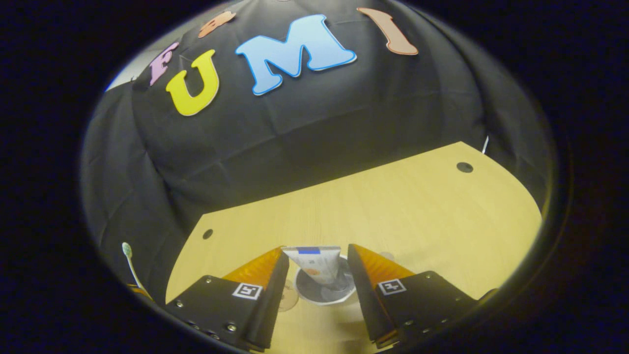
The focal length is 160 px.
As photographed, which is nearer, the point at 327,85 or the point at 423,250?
the point at 423,250

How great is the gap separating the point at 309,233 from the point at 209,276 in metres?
0.29

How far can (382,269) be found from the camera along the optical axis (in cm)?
9.3

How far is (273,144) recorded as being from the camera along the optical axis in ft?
1.88

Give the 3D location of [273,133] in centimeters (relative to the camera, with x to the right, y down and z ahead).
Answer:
(-13.1, -24.3, 54.8)

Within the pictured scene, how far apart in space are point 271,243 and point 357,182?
30.6 centimetres

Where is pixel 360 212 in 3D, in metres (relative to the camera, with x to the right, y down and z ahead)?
(0.117, 0.051, 0.361)

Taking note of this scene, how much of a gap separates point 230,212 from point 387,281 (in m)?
0.59

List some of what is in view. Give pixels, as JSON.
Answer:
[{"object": "cup", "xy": [323, 291]}, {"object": "toothpaste tube", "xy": [317, 263]}]

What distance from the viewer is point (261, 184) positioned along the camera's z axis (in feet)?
2.31

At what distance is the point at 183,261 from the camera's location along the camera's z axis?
1.253 ft

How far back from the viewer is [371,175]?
464mm

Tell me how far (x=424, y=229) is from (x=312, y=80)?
1.814ft

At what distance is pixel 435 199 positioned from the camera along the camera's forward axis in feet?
0.97

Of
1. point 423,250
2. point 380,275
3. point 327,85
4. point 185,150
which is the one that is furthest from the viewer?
point 185,150

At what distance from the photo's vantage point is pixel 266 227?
16.66 inches

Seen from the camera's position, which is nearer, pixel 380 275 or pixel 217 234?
pixel 380 275

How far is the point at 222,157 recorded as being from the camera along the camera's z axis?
645 mm
